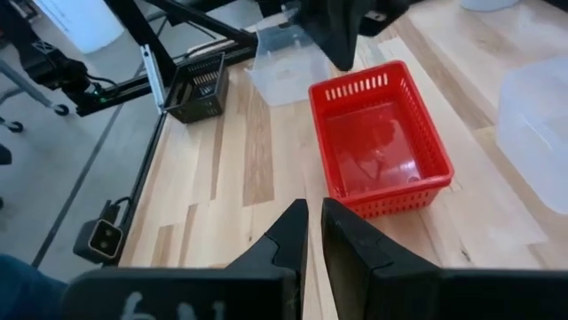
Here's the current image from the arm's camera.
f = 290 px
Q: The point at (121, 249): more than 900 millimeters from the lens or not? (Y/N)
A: N
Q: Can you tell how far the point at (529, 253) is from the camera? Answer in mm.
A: I'd say 260 millimeters.
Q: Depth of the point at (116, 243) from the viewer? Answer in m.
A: 0.406 meters or so.
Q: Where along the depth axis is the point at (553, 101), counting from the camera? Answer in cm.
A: 23.0 centimeters.
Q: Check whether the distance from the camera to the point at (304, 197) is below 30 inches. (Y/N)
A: Y
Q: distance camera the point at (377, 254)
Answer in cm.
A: Looks like 6.4 centimeters.
